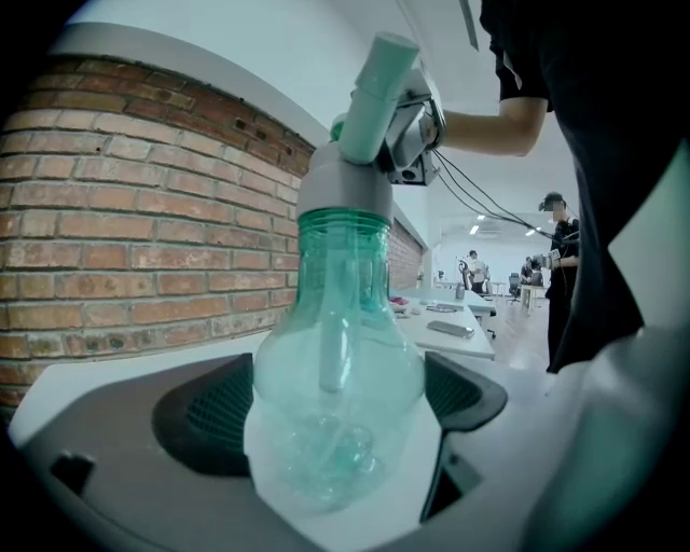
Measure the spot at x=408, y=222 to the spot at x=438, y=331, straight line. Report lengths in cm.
116.2

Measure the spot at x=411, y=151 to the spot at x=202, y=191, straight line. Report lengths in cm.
44.9

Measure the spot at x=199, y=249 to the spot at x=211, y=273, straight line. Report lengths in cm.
6.3

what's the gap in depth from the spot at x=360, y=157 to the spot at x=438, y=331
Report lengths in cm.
40.1

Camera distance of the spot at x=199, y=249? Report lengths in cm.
30.2

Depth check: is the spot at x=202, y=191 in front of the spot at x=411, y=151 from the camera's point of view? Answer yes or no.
No

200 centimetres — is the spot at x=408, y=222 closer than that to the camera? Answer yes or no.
Yes

